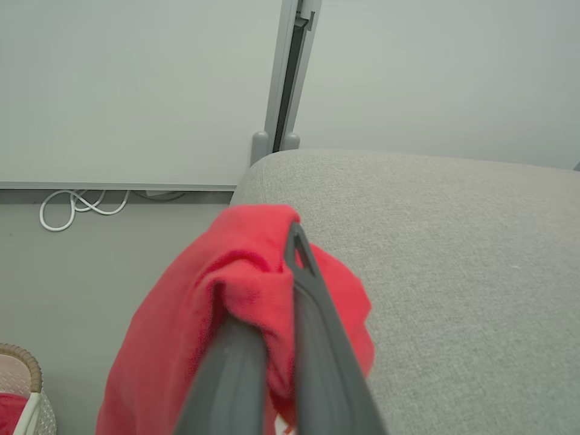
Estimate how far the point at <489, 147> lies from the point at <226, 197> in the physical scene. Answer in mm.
814 millimeters

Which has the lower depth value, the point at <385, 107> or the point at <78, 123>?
The point at <78, 123>

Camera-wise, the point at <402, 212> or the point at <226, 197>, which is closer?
The point at <402, 212>

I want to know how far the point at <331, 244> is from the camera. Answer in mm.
276 millimeters

